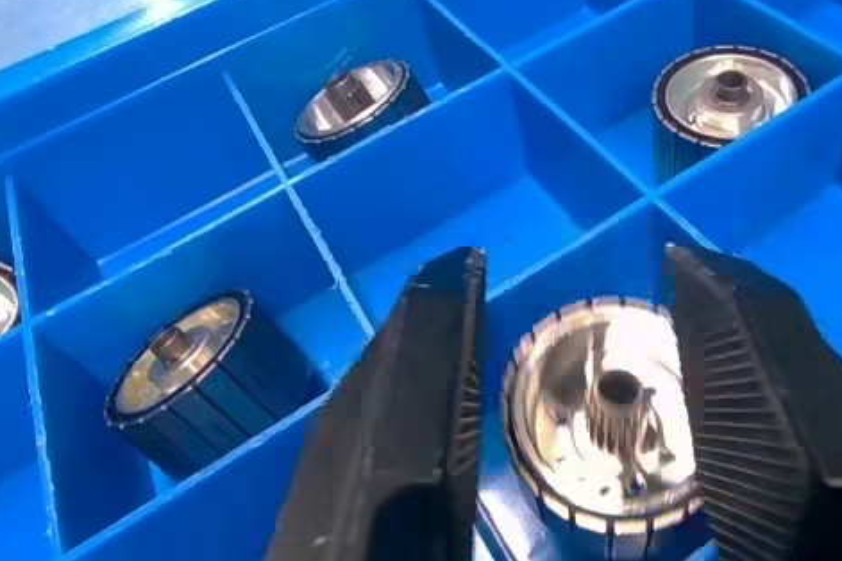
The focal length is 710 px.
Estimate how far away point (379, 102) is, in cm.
18.9
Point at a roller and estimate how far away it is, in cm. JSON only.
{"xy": [606, 426], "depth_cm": 12.1}
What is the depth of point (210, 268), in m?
0.160
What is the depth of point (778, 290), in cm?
7.9
